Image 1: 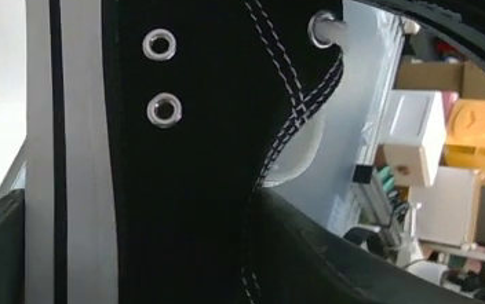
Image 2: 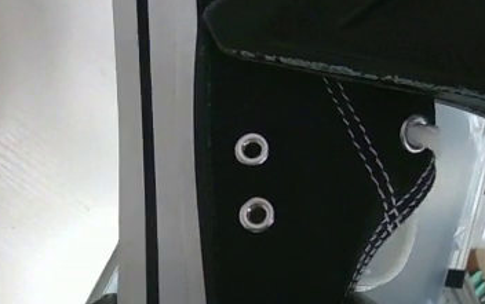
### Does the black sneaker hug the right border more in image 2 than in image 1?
Yes

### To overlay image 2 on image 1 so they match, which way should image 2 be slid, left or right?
Left

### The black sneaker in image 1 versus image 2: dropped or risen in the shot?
Risen

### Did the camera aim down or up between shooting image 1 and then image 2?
Up

